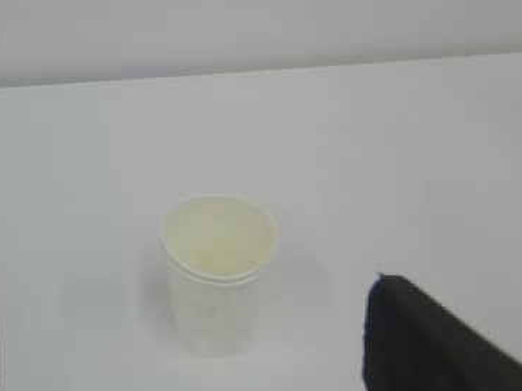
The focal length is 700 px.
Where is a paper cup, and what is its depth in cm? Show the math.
Location: (216, 237)
Endpoints: (218, 195), (218, 355)
Size in the image = 355 - 195 = 160 px
Actual size: about 10.4 cm
Distance from the camera = focal length * actual size / size in the image = 700 * 10.4 / 160 = 45.5 cm
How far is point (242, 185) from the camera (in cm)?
60.4
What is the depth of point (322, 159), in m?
0.633
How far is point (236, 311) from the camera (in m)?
0.429
